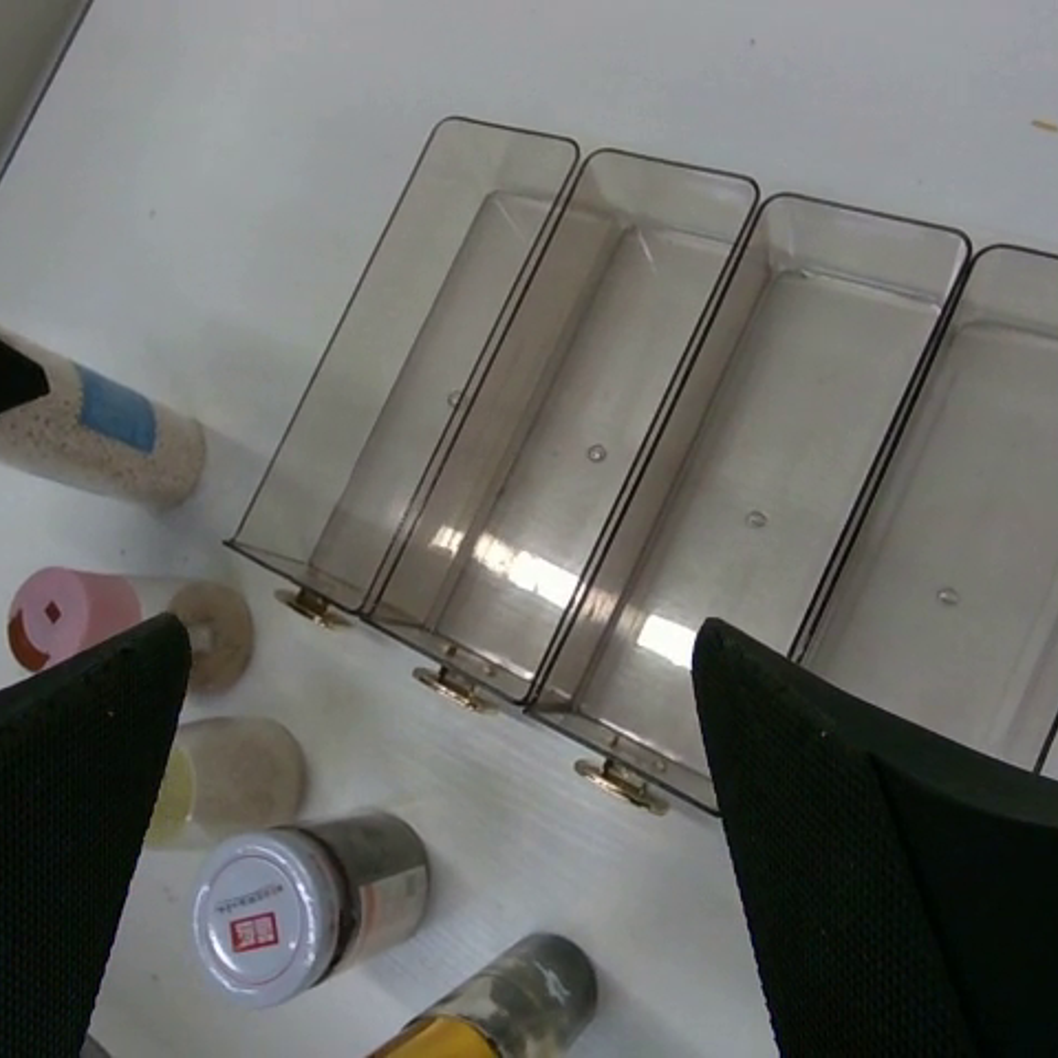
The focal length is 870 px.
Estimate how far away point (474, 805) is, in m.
0.39
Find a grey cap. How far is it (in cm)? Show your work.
Pixel: (267, 891)
Opposite edges: (267, 832), (267, 1006)
Size in the image = 1006 - 832 = 174 px
True size ~ 6.0 cm
Depth = focal length * true size / size in the image = 870 * 6.0 / 174 = 30.0 cm
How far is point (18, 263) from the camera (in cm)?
58.7
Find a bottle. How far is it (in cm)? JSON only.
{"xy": [527, 1003], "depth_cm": 30.2}
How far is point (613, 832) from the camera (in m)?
0.37
